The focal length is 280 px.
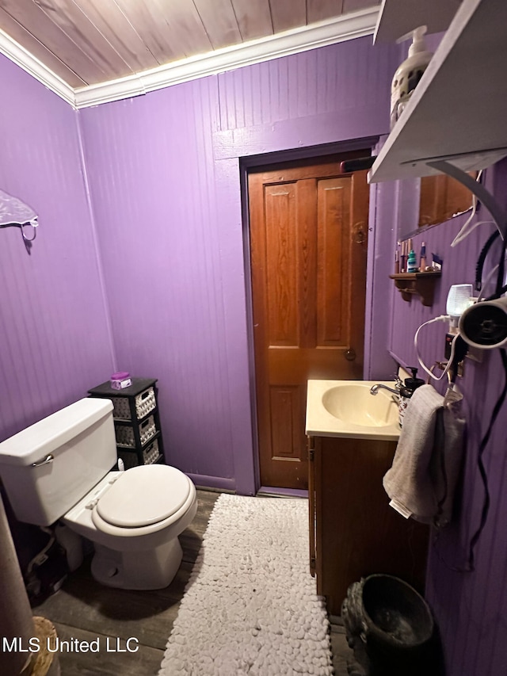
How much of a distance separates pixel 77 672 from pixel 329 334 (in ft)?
5.77

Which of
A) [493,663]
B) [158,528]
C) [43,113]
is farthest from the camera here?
[43,113]

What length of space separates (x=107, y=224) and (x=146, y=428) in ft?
4.19

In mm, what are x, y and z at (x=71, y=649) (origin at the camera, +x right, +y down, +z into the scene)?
(-708, 1213, 1077)

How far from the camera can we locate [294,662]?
1007mm

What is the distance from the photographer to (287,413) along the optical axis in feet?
5.76

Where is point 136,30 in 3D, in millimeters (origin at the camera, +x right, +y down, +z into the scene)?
(-509, -1340, 1205)

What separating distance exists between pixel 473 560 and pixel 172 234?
181cm

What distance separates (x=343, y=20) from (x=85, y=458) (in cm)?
231

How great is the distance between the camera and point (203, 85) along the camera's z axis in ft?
4.68

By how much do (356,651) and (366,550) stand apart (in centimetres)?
29

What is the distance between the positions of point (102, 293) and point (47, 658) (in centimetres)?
159

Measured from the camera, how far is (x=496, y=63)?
1.13 ft

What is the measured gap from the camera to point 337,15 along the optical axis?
1.20 meters

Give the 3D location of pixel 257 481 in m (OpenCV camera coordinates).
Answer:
(0.02, 0.95, 1.82)

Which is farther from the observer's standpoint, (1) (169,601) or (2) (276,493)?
(2) (276,493)

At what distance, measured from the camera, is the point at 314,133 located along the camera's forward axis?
4.42 ft

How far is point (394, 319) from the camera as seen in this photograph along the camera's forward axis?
4.54 feet

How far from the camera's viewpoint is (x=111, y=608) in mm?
1212

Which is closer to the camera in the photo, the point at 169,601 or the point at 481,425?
the point at 481,425

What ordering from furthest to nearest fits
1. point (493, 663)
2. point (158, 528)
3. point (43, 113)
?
point (43, 113) > point (158, 528) > point (493, 663)

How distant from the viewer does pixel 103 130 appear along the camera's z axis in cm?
159

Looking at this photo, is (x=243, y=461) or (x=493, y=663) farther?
(x=243, y=461)
